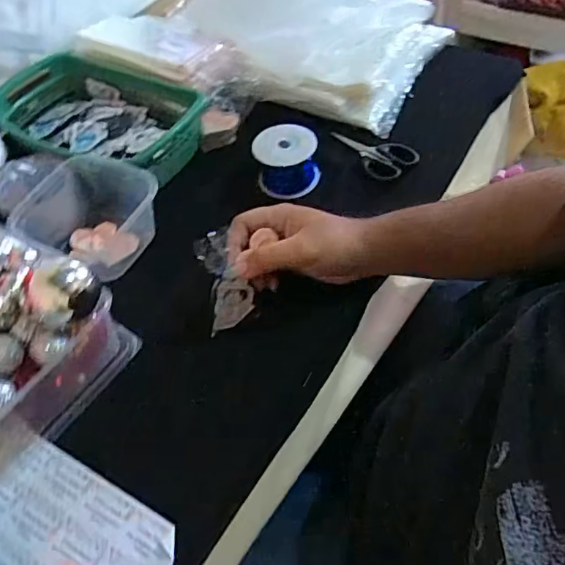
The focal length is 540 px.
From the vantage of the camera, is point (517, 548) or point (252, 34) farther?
point (252, 34)

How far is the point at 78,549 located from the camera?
39.7 centimetres

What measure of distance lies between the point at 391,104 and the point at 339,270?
293mm

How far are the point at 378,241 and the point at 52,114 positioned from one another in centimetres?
47.6

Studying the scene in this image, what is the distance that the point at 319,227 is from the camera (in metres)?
0.465

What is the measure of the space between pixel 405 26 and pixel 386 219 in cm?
35.6

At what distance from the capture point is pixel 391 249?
0.467 meters

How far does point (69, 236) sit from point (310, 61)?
0.352 m

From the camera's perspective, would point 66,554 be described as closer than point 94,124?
Yes

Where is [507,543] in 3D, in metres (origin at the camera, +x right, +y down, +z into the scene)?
(0.104, 0.119, 0.247)

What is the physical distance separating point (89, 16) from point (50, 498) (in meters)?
0.584

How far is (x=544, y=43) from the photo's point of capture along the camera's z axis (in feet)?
4.769

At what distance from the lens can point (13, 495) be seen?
1.390 ft

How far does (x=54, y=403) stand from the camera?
0.471 meters

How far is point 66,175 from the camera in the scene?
1.852ft

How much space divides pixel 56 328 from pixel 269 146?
28.5 cm

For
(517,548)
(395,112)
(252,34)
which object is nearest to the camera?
(517,548)

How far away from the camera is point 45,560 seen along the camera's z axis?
0.394 meters

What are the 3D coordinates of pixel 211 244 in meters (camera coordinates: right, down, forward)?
(-0.057, -0.032, 0.443)

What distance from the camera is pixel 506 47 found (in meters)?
1.471

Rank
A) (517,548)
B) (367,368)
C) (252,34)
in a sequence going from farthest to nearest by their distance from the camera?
1. (252,34)
2. (367,368)
3. (517,548)

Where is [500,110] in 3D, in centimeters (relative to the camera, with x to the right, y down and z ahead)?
(28.4, -22.4, 68.0)
